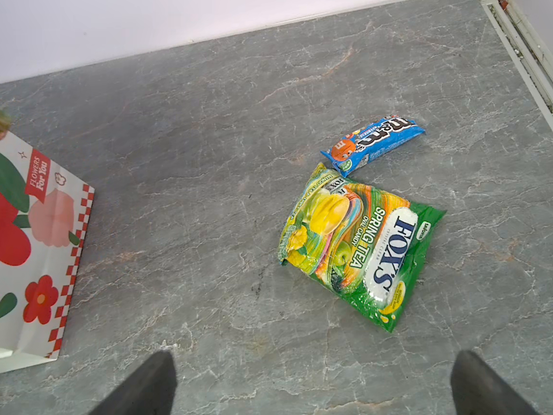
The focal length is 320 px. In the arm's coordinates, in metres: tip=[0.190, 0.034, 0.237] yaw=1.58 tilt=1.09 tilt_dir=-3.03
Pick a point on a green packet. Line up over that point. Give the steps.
Green packet: pixel (357, 234)
Spot straight below the gripper: (360, 409)
Gap right in the image ≈ 0.012 m
Gap up in the image ≈ 0.136 m
Image right, in the arm's axes = (cos(yaw), sin(yaw)) = (cos(1.58), sin(1.58)) = (-0.009, 1.000)
Image up, in the arm's axes = (-sin(yaw), cos(yaw)) = (-1.000, -0.009)
Move = gap right × image right + gap up × image up = 0.012 × (-0.009, 1.000) + 0.136 × (-1.000, -0.009) = (-0.136, 0.011) m
Goal = tip + move = (0.190, 0.034) + (-0.136, 0.011) = (0.054, 0.045) m
Length of the move = √((-0.136)² + 0.011²) = 0.136 m
Lined up to begin with (within 0.02 m)? 0.136 ≥ 0.02, so no
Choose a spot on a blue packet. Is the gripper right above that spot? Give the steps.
Blue packet: pixel (370, 141)
Spot straight below the gripper: (360, 409)
Gap right in the image ≈ 0.038 m
Gap up in the image ≈ 0.246 m
Image right, in the arm's axes = (cos(yaw), sin(yaw)) = (cos(1.58), sin(1.58)) = (-0.009, 1.000)
Image up, in the arm's axes = (-sin(yaw), cos(yaw)) = (-1.000, -0.009)
Move = gap right × image right + gap up × image up = 0.038 × (-0.009, 1.000) + 0.246 × (-1.000, -0.009) = (-0.246, 0.036) m
Goal = tip + move = (0.190, 0.034) + (-0.246, 0.036) = (-0.056, 0.070) m
Length of the move = √((-0.246)² + 0.036²) = 0.249 m
Lined up (within 0.02 m)? 0.249 ≥ 0.02, so no
